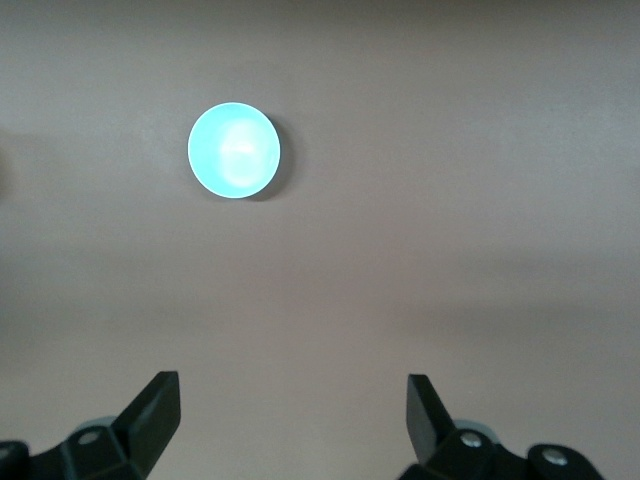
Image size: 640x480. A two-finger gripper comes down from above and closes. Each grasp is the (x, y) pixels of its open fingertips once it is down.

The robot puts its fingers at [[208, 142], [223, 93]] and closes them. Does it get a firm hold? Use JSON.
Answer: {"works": false, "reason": "slips"}

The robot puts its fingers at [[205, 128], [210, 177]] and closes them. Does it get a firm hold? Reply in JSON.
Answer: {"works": false, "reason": "too_narrow"}

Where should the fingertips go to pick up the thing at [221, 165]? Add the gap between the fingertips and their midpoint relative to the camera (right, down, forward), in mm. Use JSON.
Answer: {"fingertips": [[239, 150], [250, 100]], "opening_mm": 67, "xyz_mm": [-103, -154, 514]}

